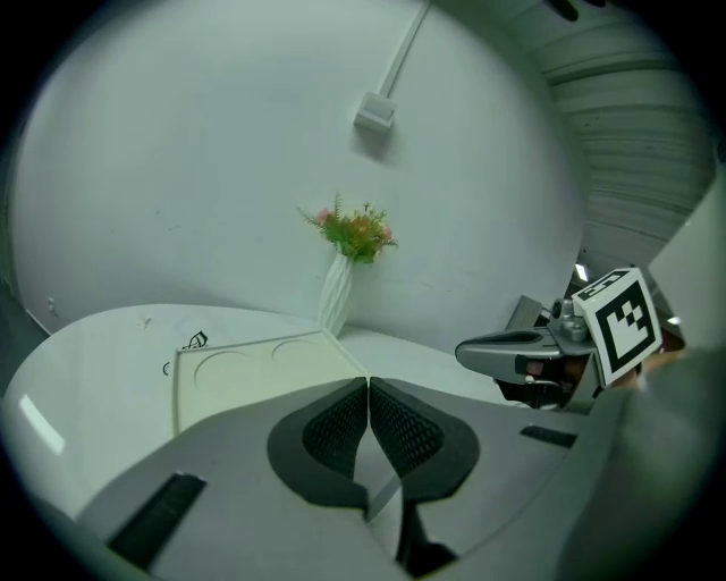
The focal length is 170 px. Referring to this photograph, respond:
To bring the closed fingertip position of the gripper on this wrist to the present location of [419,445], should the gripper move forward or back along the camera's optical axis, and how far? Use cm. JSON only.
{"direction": "back", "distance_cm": 5.0}

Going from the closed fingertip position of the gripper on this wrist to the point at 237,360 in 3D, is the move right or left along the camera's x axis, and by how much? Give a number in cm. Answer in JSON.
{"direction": "left", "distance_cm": 17.7}

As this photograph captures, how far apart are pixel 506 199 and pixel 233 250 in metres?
0.93

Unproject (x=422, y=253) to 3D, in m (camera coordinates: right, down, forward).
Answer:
(0.175, -0.116, 0.498)

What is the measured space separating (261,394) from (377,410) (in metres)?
0.15

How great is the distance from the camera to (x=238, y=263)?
1.241 ft

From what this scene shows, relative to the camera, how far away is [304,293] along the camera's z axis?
1.479 feet

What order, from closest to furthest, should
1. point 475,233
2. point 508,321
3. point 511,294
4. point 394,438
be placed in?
point 394,438 < point 475,233 < point 511,294 < point 508,321

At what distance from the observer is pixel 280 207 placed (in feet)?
1.18

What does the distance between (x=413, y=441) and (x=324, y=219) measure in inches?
13.57

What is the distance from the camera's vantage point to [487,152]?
420 millimetres

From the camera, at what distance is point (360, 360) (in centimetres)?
38.4

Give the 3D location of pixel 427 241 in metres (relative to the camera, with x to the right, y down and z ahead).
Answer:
(0.187, -0.152, 0.487)

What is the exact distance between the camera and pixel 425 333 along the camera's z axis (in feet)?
2.03

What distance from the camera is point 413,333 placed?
60.2cm

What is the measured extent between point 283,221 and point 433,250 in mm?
433

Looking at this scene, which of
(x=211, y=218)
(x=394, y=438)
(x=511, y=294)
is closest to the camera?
(x=394, y=438)

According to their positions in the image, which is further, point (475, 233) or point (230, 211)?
point (475, 233)

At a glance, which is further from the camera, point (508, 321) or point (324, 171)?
point (508, 321)

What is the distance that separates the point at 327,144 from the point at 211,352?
475mm

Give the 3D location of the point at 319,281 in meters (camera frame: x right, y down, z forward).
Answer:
(-0.122, -0.026, 0.450)

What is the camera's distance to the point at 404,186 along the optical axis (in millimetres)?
413

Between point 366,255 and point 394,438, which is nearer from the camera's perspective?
point 394,438

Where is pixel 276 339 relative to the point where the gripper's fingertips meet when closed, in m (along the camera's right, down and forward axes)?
(-0.151, 0.025, 0.144)

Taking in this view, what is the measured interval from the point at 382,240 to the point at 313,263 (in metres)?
0.19

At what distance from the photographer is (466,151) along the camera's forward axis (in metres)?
0.41

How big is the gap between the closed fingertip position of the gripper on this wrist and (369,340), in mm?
370
